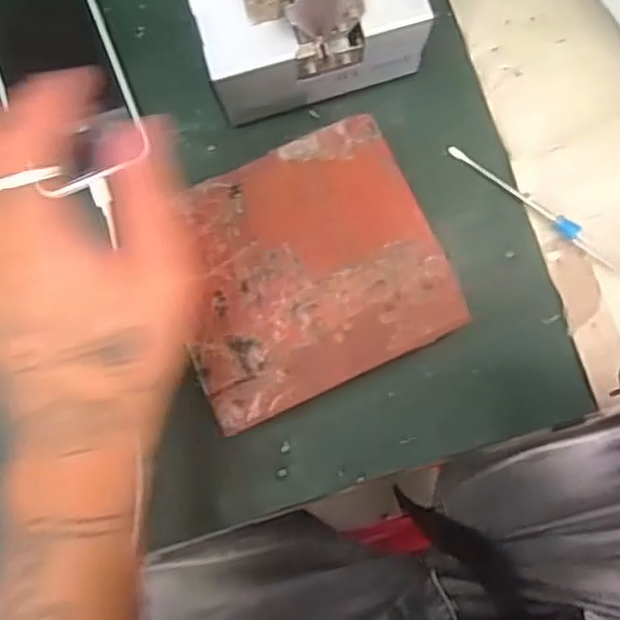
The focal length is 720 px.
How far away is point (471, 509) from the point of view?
0.604 meters

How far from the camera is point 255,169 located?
39.4 cm

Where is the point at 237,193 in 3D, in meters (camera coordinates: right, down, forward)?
(-0.040, -0.065, 0.392)

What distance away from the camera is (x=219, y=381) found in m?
0.387

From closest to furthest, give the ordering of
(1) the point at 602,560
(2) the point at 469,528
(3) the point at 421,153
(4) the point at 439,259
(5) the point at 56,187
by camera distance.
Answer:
(5) the point at 56,187 → (4) the point at 439,259 → (3) the point at 421,153 → (1) the point at 602,560 → (2) the point at 469,528

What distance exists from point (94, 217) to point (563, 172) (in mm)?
282

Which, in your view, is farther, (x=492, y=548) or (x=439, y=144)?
(x=492, y=548)

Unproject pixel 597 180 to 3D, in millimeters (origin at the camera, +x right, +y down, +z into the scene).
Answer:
(174, -78, 424)

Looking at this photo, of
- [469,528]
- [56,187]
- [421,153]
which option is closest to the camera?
[56,187]

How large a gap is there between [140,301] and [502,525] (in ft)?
1.319

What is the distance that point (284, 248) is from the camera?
389 mm

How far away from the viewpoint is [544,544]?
0.559 m

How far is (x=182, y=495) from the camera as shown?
1.470 ft

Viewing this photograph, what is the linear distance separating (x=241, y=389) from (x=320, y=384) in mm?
42

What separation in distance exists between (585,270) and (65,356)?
0.967 feet

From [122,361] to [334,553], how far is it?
1.223 ft

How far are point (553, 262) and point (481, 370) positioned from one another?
7.6 centimetres

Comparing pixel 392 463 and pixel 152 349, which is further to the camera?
pixel 392 463

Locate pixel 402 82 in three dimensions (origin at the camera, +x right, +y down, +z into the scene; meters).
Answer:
(0.058, -0.142, 0.432)

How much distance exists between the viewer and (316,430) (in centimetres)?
42.2

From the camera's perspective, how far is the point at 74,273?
27.2 cm

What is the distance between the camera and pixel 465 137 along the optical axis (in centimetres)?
43.2

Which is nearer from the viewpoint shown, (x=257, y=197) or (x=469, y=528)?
(x=257, y=197)
